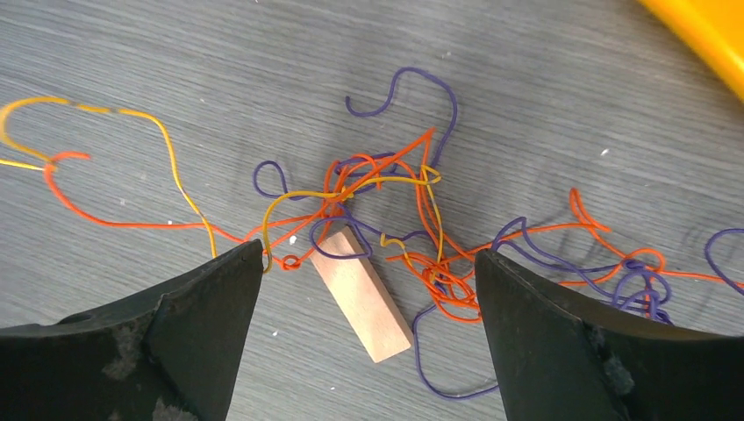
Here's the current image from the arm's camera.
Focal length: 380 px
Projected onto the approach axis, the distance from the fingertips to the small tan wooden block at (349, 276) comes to 23 mm.
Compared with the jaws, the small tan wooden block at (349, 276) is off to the left.
